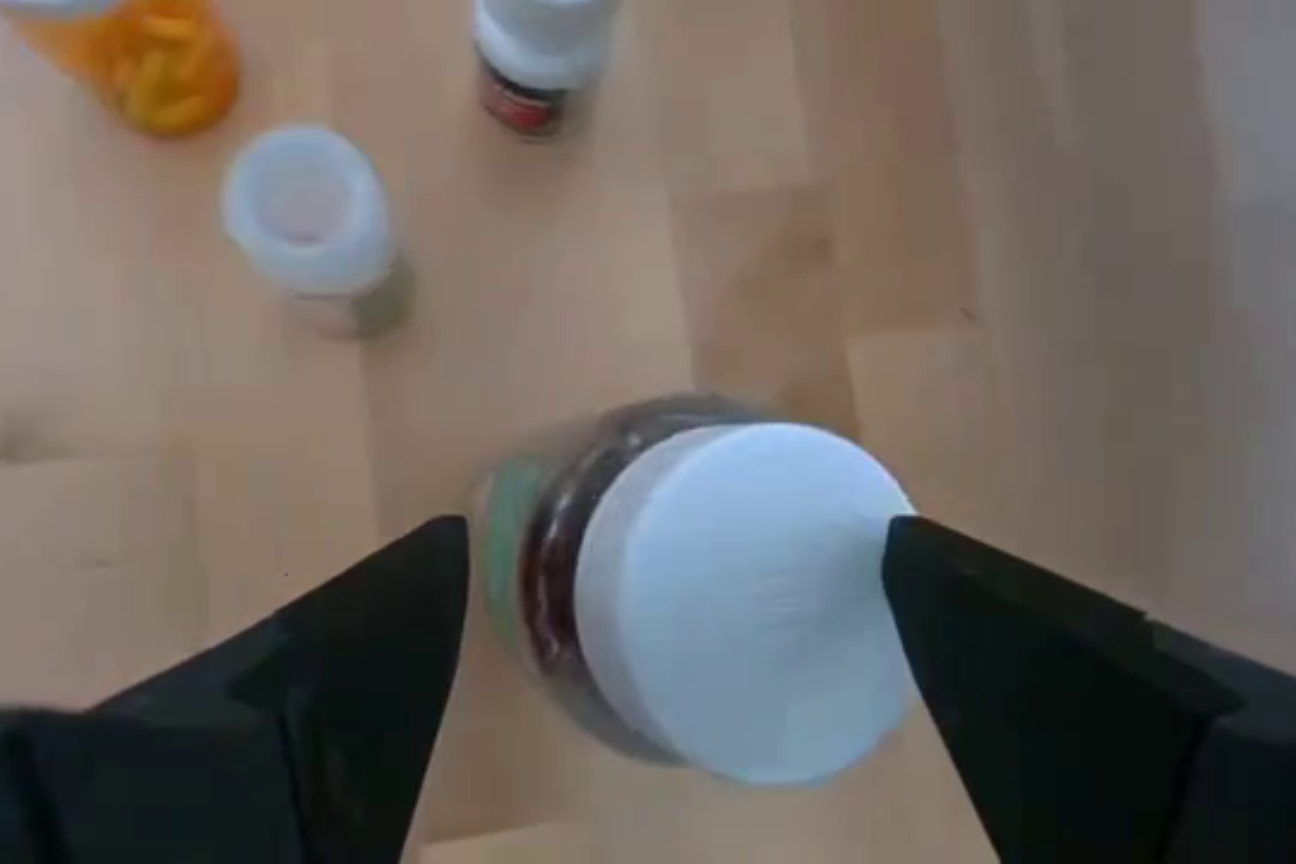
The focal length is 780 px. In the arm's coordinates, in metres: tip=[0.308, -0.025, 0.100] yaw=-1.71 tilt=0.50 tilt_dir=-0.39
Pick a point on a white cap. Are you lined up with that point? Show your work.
White cap: at (860, 565)
Spot straight below the gripper: (667, 566)
Offset right in the image ~ 0.025 m
Offset up in the image ~ 0.000 m
Image right, in the arm's axes = (cos(yaw), sin(yaw)) = (cos(-1.71), sin(-1.71)) = (-0.139, -0.990)
Image up, in the arm's axes = (-sin(yaw), cos(yaw)) = (0.990, -0.139)
Move = offset right * image right + offset up * image up = 0.025 * (-0.139, -0.990) + 0.000 * (0.990, -0.139) = (-0.003, -0.025) m
Goal = tip + move = (0.308, -0.025) + (-0.003, -0.025) = (0.305, -0.050) m
Distance to move = sqrt((-0.003)**2 + (-0.025)**2) = 0.025 m
Lined up (within 0.02 m)? 0.025 >= 0.02, so no
